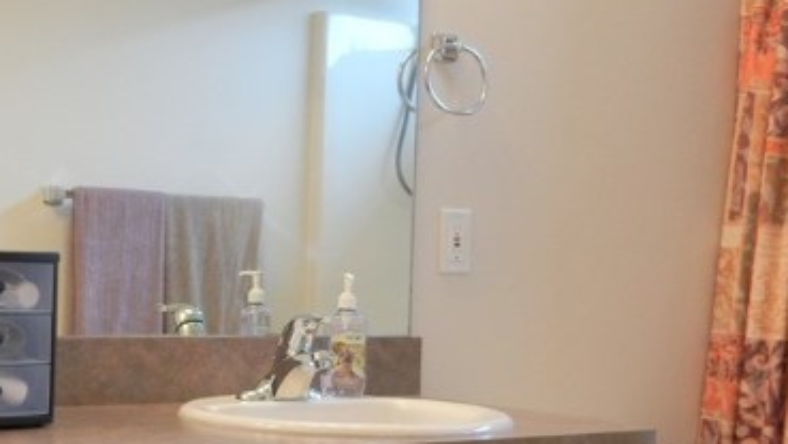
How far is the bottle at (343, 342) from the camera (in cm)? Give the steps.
Edge pixels: (349, 272), (344, 396)
Physical size ≈ 19.3 cm
Size in pixels = sqrt((349 - 344)^2 + (396 - 272)^2) = 124 px
Focal length ≈ 1420 px
Depth = focal length * physical size / size in pixels = 1420 * 19.3 / 124 = 221.0 cm
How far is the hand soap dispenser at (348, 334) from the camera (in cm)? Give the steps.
Edge pixels: (351, 271), (344, 396)
Physical size ≈ 19.4 cm
Size in pixels = sqrt((351 - 344)^2 + (396 - 271)^2) = 125 px
Depth = focal length * physical size / size in pixels = 1420 * 19.4 / 125 = 220.4 cm
